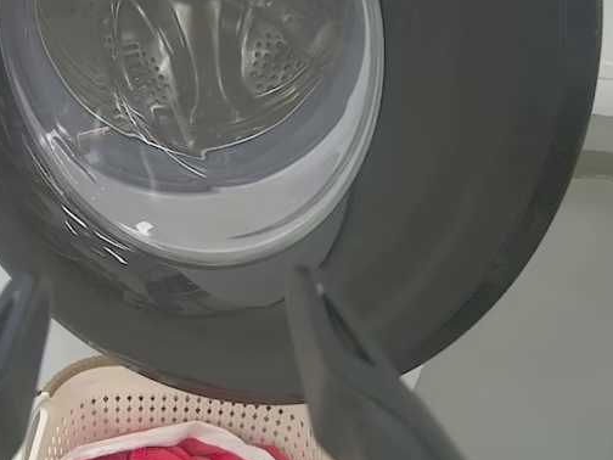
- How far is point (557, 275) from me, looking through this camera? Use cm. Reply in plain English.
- The distance between the lens and point (557, 275) is 121.0 centimetres.
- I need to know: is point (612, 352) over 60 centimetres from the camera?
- Yes
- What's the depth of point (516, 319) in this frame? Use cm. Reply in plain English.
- Point (516, 319) has a depth from the camera of 105.7 centimetres.
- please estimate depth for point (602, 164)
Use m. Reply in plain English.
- Measured from the camera, point (602, 164) is 1.525 metres away.
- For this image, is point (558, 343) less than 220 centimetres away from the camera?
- Yes
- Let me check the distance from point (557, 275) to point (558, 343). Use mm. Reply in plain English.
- As the crow flies, point (557, 275) to point (558, 343) is 210 millimetres.
